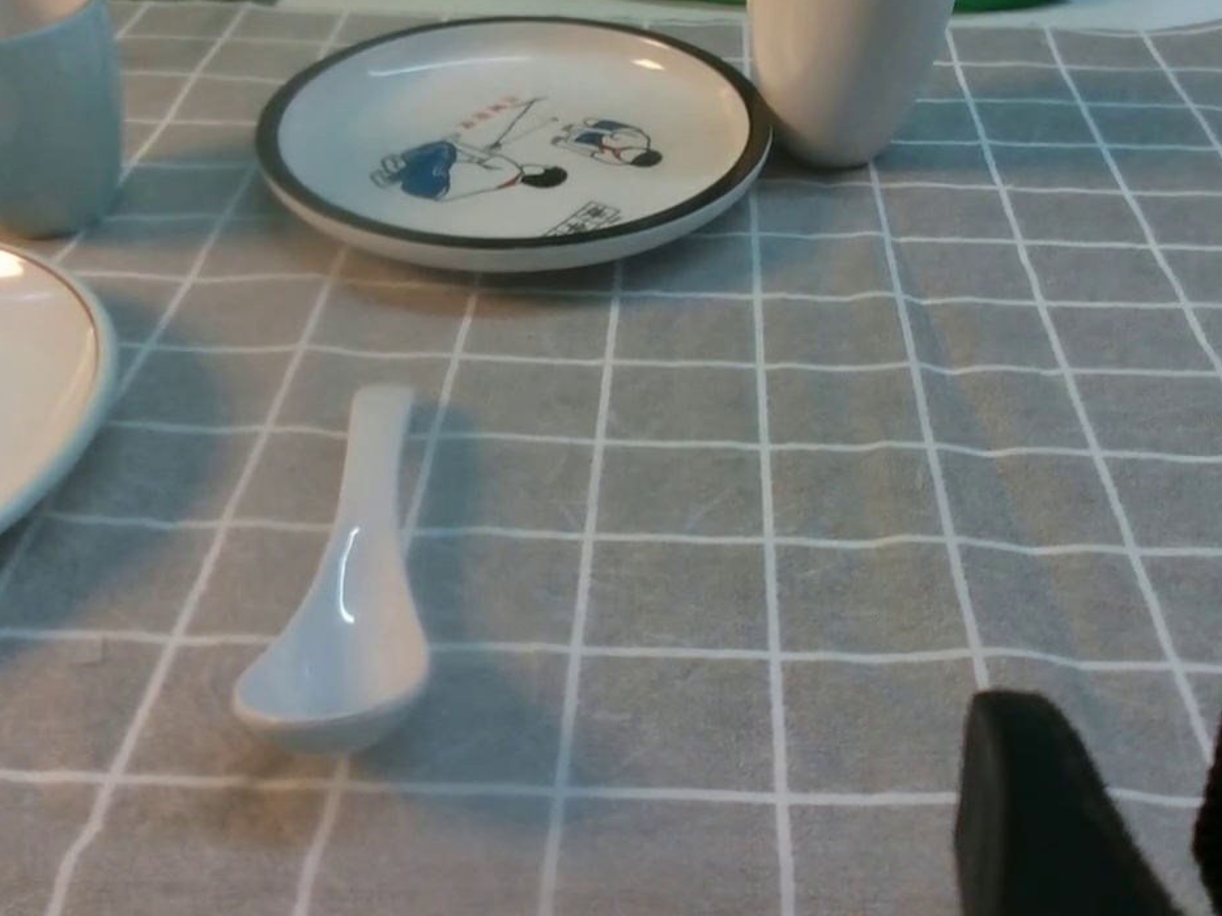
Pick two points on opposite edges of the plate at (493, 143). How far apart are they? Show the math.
Actual size ≈ 18.7 cm
Opposite edges: (256, 144), (769, 144)
Apparent size = 769 - 256 = 513 px
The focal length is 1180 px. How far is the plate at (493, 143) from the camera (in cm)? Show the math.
Depth = focal length × actual size / apparent size = 1180 × 18.7 / 513 = 43.0 cm
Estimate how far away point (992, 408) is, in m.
0.37
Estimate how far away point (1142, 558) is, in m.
0.32
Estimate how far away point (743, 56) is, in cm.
55.4
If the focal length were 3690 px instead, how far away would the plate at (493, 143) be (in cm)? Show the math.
Depth = focal length × actual size / apparent size = 3690 × 18.7 / 513 = 134.5 cm
